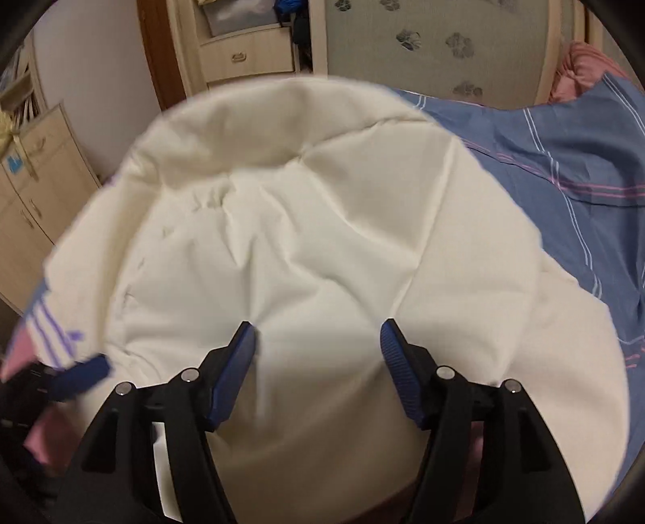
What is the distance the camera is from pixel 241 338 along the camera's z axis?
10.1 cm

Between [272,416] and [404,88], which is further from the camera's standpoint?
[404,88]

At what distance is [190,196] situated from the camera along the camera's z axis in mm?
147

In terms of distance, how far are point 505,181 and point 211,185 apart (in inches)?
14.55

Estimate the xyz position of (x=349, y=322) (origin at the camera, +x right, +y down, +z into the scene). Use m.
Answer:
(0.015, 0.029, 0.120)

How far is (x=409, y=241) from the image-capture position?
0.129 meters

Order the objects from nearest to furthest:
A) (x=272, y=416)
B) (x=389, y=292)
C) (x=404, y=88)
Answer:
1. (x=272, y=416)
2. (x=389, y=292)
3. (x=404, y=88)

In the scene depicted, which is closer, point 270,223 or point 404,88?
point 270,223

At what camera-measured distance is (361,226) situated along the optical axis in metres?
0.135

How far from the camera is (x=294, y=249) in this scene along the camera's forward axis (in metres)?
0.134

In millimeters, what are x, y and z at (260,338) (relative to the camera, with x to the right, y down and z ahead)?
(-29, 38, 117)

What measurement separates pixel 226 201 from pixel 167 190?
0.052 m

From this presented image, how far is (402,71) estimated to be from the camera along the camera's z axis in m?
0.579

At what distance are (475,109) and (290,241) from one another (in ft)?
1.994

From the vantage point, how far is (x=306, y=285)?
5.03 inches

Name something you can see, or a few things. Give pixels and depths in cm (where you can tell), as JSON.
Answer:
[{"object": "cream fabric", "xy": [306, 242], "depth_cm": 13.4}, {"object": "low cabinet", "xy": [36, 194]}]

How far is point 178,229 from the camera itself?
0.138 metres

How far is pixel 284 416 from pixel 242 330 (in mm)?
47
